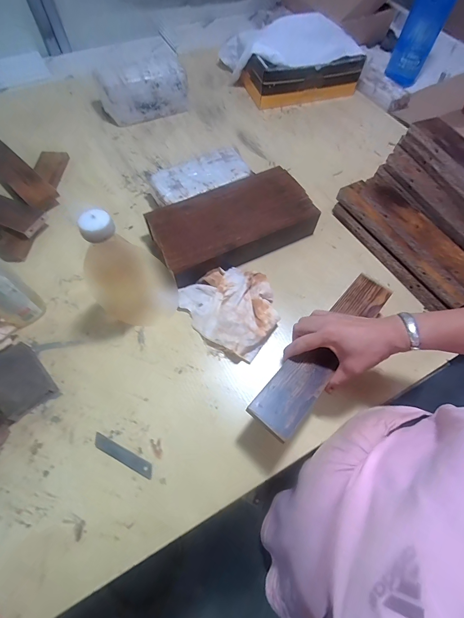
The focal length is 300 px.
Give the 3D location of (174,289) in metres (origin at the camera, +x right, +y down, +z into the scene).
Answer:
(-0.104, -0.036, 0.537)

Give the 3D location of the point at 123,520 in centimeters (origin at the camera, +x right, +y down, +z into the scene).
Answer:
(-14.1, 27.7, 38.6)

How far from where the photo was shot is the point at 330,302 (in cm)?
55.7

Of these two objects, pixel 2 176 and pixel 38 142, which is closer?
pixel 2 176

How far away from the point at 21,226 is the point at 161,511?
0.57 m

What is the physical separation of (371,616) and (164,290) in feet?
1.53

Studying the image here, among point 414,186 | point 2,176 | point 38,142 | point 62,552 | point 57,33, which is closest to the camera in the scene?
point 62,552

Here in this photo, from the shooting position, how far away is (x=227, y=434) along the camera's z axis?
1.432 feet

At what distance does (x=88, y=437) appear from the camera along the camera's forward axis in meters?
0.43

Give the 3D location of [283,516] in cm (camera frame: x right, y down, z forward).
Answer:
(7.0, 28.6, 40.6)

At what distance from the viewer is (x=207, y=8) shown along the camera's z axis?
115.1 cm

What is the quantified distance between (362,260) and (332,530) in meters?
0.48

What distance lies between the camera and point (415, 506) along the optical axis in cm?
21.1

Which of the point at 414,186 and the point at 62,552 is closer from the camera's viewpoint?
the point at 62,552

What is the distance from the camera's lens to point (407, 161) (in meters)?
0.57

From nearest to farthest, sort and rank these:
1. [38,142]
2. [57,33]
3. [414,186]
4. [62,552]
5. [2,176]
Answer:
[62,552], [414,186], [2,176], [38,142], [57,33]

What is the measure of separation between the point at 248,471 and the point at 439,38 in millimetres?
1614

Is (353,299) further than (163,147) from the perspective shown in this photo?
No

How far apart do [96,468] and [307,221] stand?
1.794 ft

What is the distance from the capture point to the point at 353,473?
309 millimetres

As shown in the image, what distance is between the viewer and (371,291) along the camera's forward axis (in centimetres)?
48.8

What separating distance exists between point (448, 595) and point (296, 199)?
1.898ft

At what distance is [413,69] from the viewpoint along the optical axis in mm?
951
